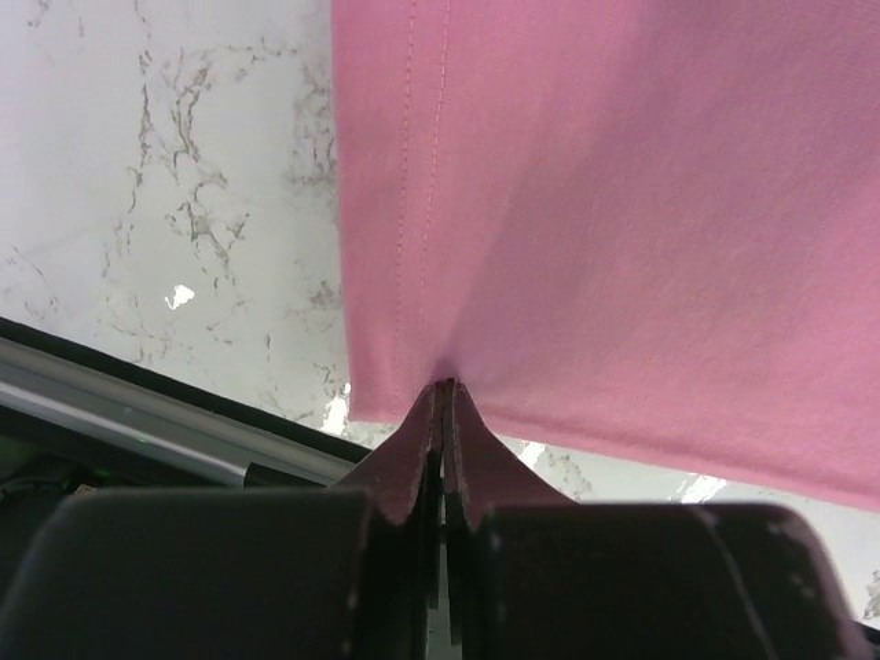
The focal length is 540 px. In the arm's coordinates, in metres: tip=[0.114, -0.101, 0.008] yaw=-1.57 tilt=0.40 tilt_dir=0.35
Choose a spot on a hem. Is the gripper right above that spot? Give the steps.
Hem: pixel (413, 275)
Where the gripper would land: (443, 390)
Offset right in the image ≈ -0.007 m
Offset up in the image ≈ 0.035 m
Image right, in the arm's axes = (cos(yaw), sin(yaw)) = (cos(-1.57), sin(-1.57)) = (0.001, -1.000)
Image up, in the arm's axes = (-sin(yaw), cos(yaw)) = (1.000, 0.001)
Move = offset right × image right + offset up × image up = -0.007 × (0.001, -1.000) + 0.035 × (1.000, 0.001) = (0.035, 0.007) m
New position = tip + move = (0.114, -0.101) + (0.035, 0.007) = (0.149, -0.094) m
Length of the move = √(0.035² + 0.007²) = 0.036 m
Lined up (within 0.02 m)? 0.036 ≥ 0.02, so no
